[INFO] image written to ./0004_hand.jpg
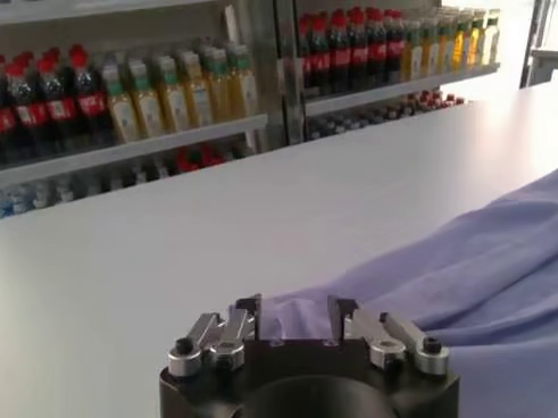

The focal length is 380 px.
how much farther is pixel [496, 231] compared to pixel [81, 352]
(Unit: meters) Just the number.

0.06

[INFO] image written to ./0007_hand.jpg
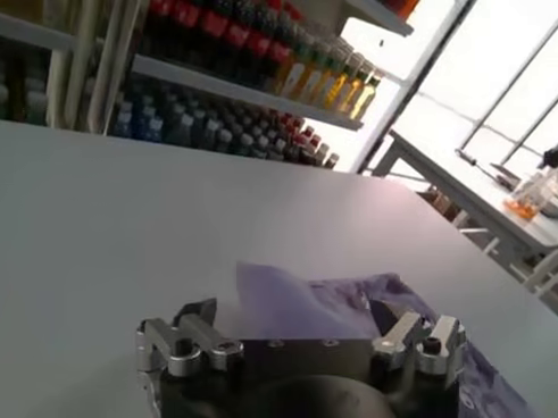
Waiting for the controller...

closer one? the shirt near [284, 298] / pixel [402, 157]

shirt near [284, 298]

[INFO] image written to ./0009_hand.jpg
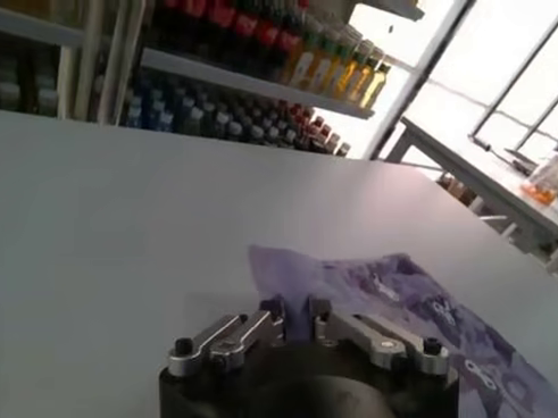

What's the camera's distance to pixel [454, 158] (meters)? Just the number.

1.14

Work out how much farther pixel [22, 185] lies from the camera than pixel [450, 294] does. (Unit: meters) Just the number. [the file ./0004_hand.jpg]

0.89

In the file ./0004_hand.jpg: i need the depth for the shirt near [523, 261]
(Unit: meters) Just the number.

0.31

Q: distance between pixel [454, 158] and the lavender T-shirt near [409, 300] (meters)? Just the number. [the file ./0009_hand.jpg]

0.92

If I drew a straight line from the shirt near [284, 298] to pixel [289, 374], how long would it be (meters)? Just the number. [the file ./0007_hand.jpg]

0.14

